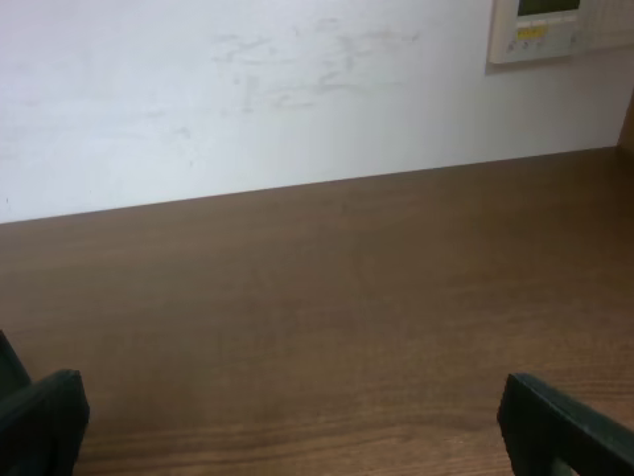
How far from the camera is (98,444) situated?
0.907ft

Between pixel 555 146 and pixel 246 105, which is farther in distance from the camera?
pixel 555 146

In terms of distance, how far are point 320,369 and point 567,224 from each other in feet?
1.11

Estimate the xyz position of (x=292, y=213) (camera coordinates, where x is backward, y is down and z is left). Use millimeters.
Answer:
(-550, -31, 32)

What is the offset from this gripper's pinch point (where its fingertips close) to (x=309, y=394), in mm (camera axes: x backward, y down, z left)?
(-209, 76, 0)

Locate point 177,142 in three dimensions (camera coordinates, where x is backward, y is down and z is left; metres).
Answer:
(-0.577, -0.132, 0.191)

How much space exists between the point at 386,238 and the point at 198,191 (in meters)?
0.29

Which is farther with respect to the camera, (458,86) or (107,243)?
(458,86)

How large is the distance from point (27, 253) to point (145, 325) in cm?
25.2

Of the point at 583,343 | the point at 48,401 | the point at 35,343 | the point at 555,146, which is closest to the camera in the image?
the point at 48,401

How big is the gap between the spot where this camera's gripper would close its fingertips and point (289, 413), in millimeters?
214

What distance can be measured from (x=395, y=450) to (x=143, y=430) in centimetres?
16.7

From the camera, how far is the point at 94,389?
1.039 feet

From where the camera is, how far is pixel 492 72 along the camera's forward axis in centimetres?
59.7

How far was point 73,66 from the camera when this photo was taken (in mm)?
511

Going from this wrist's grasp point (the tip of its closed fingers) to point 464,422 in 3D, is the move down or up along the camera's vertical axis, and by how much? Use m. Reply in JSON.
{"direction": "down", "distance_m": 0.084}

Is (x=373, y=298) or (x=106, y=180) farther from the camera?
(x=106, y=180)

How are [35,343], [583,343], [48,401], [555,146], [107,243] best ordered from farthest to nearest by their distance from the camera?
[555,146], [107,243], [35,343], [583,343], [48,401]

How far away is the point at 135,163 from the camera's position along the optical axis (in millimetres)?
581

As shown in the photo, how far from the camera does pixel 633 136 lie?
0.64 m

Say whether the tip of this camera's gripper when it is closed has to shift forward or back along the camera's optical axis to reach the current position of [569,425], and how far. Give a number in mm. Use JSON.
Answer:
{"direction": "back", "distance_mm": 20}

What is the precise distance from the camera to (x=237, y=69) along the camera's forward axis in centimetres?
54.6

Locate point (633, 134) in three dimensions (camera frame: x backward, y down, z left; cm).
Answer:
(-63.8, -14.9, -45.4)

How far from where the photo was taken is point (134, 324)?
380mm

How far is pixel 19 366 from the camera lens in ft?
0.86

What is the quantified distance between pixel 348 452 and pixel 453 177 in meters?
0.45

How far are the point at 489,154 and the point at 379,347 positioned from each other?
43.5 cm
